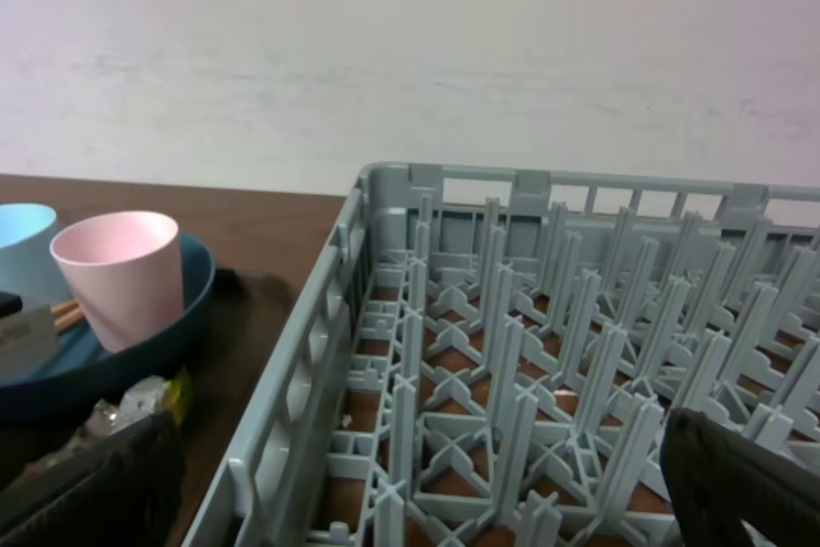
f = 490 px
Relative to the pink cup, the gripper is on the right.
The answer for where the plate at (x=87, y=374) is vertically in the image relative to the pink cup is down.
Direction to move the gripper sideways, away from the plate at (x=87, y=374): right.
